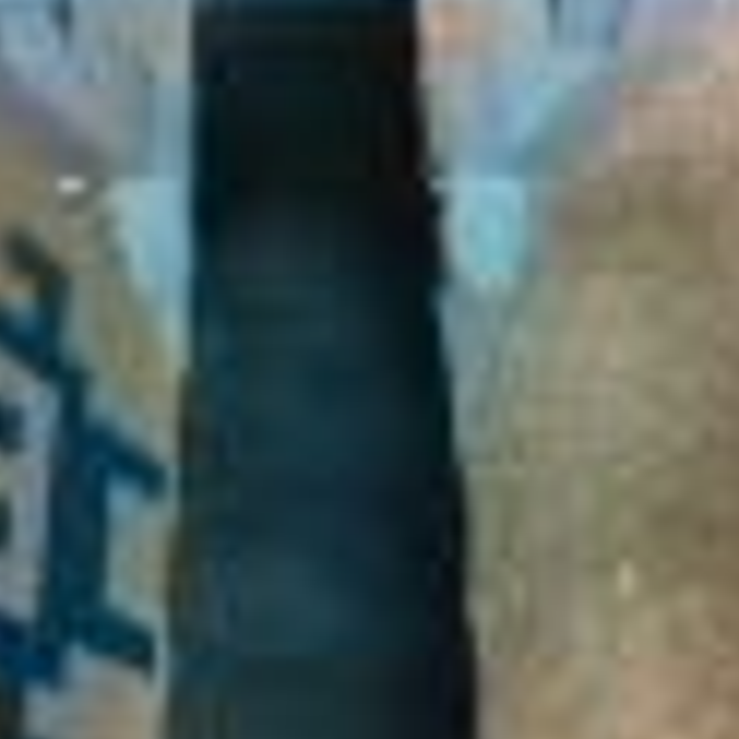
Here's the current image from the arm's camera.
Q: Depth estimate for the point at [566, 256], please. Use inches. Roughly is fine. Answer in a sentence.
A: The point at [566, 256] appears at a camera distance of 12 inches.
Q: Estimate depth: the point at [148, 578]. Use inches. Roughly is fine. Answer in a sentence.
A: The point at [148, 578] is at a depth of 7 inches.
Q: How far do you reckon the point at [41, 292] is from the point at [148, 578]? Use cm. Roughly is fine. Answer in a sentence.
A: The distance separating the point at [41, 292] and the point at [148, 578] is roughly 5 centimetres.
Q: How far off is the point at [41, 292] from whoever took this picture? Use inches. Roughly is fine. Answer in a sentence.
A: The point at [41, 292] appears at a camera distance of 7 inches.
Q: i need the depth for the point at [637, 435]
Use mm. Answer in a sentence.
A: Seen from the camera, the point at [637, 435] lies at a depth of 279 millimetres.
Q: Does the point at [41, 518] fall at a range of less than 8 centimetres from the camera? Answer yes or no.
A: No
